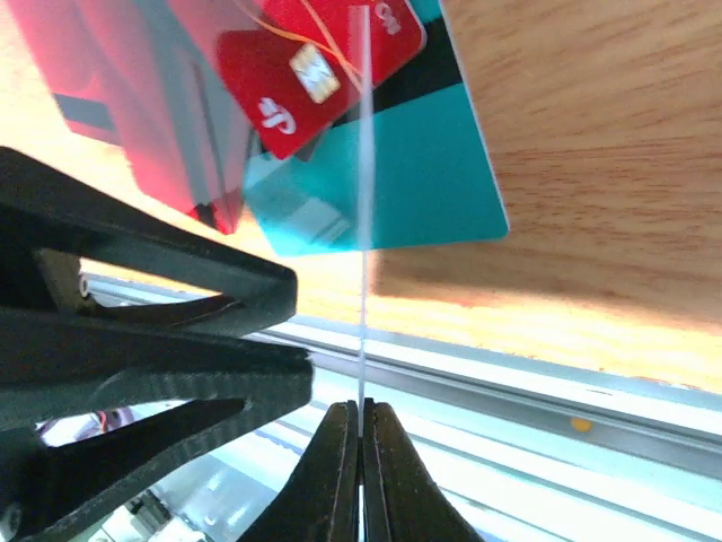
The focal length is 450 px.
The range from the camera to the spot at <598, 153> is 79 mm.
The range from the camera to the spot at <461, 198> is 99 mm.
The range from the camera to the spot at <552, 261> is 96 mm.
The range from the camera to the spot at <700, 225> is 76 mm.
